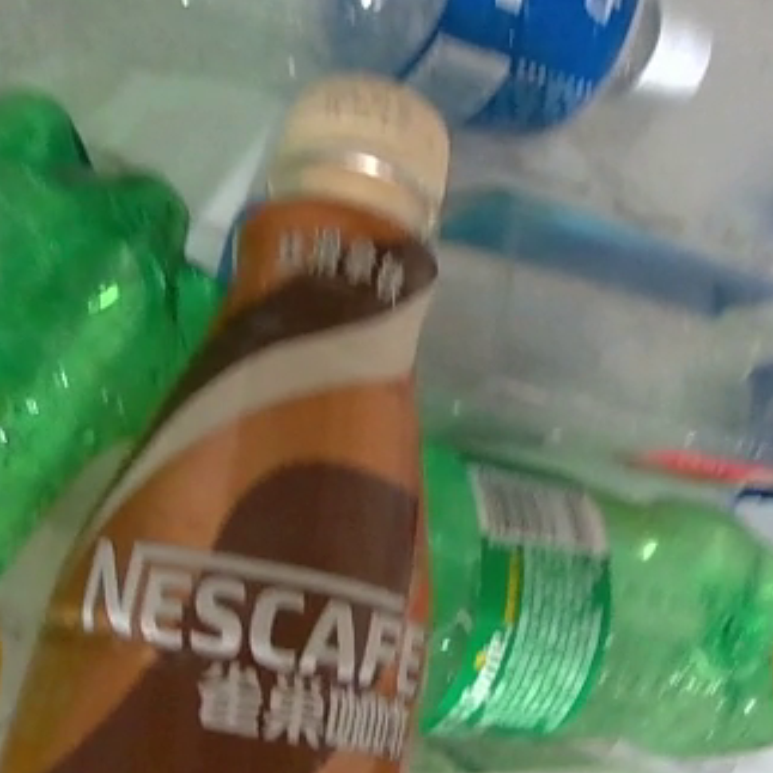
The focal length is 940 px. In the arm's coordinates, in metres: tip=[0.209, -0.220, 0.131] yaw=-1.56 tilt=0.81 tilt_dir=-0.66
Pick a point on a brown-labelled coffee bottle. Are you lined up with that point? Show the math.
Brown-labelled coffee bottle: at (207, 752)
Where the gripper would land if it went straight down: (247, 572)
Offset right in the image: about -0.006 m
Offset up in the image: about -0.021 m
Image right, in the arm's axes = (cos(yaw), sin(yaw)) = (cos(-1.56), sin(-1.56)) = (0.011, -1.000)
Image up, in the arm's axes = (-sin(yaw), cos(yaw)) = (1.000, 0.011)
Move = offset right * image right + offset up * image up = -0.006 * (0.011, -1.000) + (-0.021) * (1.000, 0.011) = (-0.021, 0.006) m
New position = tip + move = (0.209, -0.220) + (-0.021, 0.006) = (0.188, -0.214) m
Distance to move = sqrt((-0.021)^2 + 0.006^2) = 0.022 m
Lined up (within 0.02 m)? 0.022 >= 0.02, so no
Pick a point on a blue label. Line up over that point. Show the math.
Blue label: at (532, 34)
Where the gripper would land if it went straight down: (247, 572)
Offset right in the image: about 0.072 m
Offset up in the image: about 0.098 m
Image right, in the arm's axes = (cos(yaw), sin(yaw)) = (cos(-1.56), sin(-1.56)) = (0.011, -1.000)
Image up, in the arm's axes = (-sin(yaw), cos(yaw)) = (1.000, 0.011)
Move = offset right * image right + offset up * image up = 0.072 * (0.011, -1.000) + 0.098 * (1.000, 0.011) = (0.099, -0.071) m
New position = tip + move = (0.209, -0.220) + (0.099, -0.071) = (0.308, -0.291) m
Distance to move = sqrt(0.099^2 + (-0.071)^2) = 0.122 m
Lined up already (within 0.02 m)? 0.122 >= 0.02, so no
